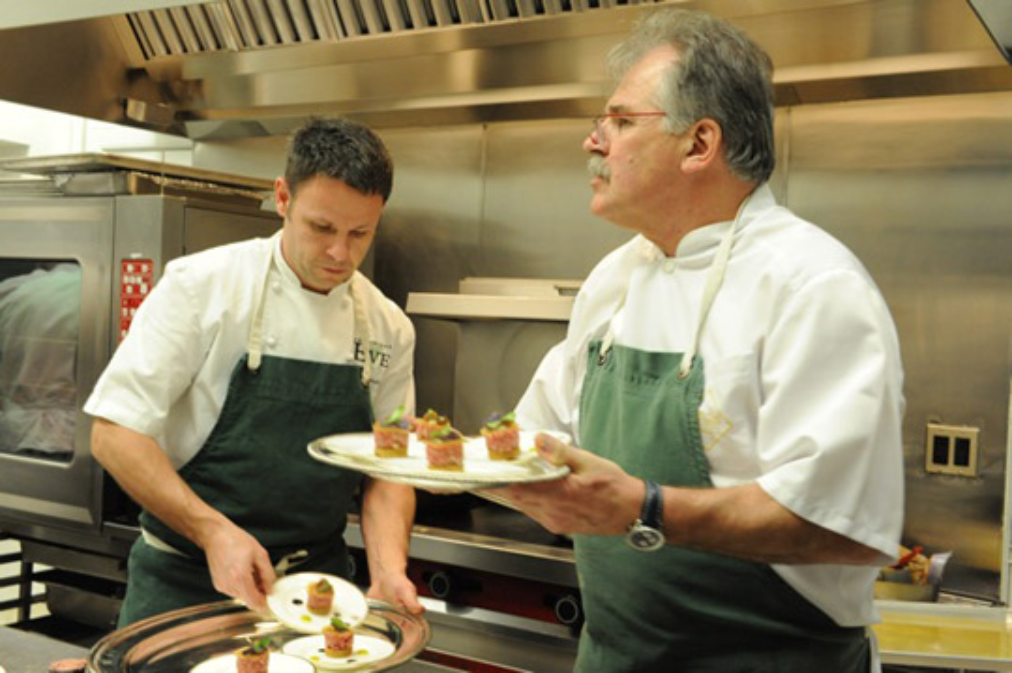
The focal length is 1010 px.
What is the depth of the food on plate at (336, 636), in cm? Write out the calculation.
Endpoints: (337, 615), (337, 657)
Real size ~ 6.8 cm
Apparent size = 657 - 615 = 42 px
Distance from the camera = focal length * real size / apparent size = 1010 * 6.8 / 42 = 163.5 cm
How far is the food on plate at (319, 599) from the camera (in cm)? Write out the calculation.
Endpoints: (321, 578), (321, 616)
Real size ~ 6.3 cm
Apparent size = 616 - 578 = 38 px
Distance from the camera = focal length * real size / apparent size = 1010 * 6.3 / 38 = 167.4 cm
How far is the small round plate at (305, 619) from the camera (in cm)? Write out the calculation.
Endpoints: (266, 604), (368, 604)
Real size ~ 17.3 cm
Apparent size = 368 - 266 = 102 px
Distance from the camera = focal length * real size / apparent size = 1010 * 17.3 / 102 = 171.3 cm
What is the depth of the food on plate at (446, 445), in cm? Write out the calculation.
Endpoints: (447, 425), (447, 471)
Real size ~ 6.7 cm
Apparent size = 471 - 425 = 46 px
Distance from the camera = focal length * real size / apparent size = 1010 * 6.7 / 46 = 147.1 cm
